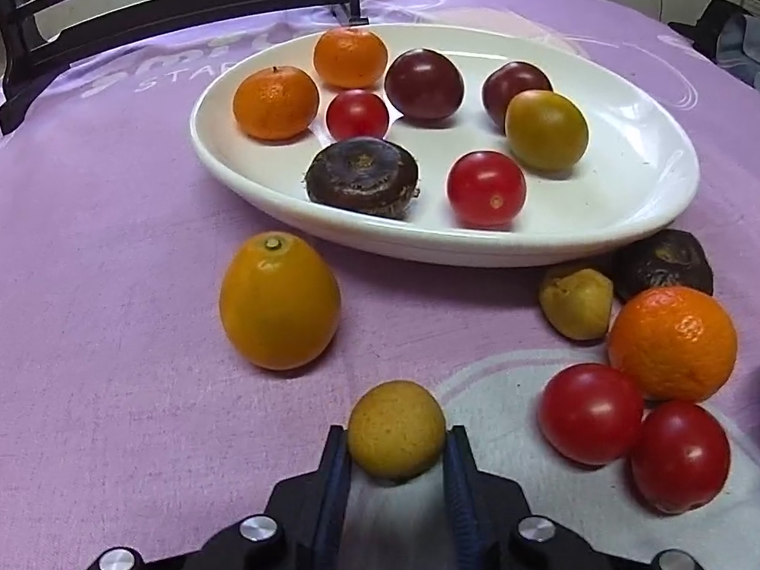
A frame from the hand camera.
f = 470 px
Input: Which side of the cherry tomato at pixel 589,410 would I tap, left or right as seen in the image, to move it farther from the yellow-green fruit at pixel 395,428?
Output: left
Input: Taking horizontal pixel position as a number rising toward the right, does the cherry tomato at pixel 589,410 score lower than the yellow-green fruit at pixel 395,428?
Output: no
